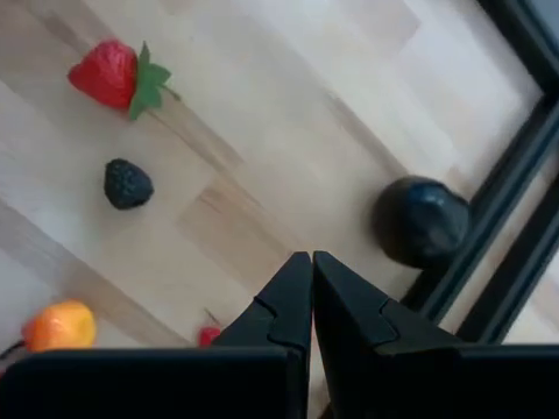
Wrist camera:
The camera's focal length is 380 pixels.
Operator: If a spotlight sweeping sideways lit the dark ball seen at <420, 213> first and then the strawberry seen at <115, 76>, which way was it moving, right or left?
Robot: left
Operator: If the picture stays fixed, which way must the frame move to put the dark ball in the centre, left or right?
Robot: right
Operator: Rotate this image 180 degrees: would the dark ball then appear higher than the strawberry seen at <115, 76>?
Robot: yes
